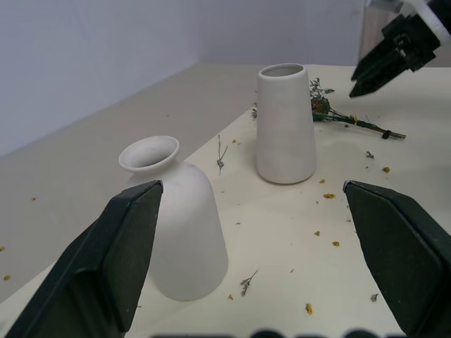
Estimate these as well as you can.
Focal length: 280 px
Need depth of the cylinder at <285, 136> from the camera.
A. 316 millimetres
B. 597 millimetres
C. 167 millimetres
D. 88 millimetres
A
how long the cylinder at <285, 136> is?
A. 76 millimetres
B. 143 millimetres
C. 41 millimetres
B
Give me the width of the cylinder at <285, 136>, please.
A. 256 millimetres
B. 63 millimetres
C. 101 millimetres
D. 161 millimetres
B
